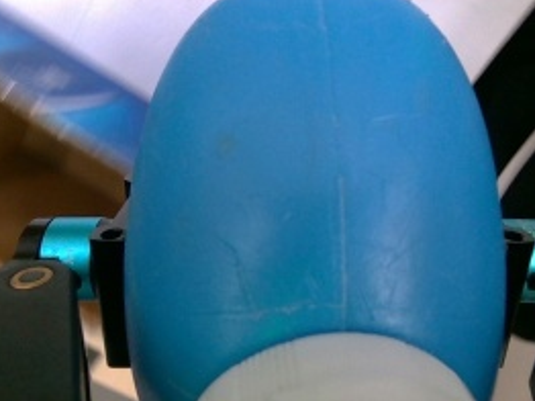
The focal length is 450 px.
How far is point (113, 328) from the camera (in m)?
0.086
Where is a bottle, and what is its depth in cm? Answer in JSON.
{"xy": [319, 150], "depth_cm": 6.7}
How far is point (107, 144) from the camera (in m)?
0.235
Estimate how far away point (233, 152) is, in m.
0.068
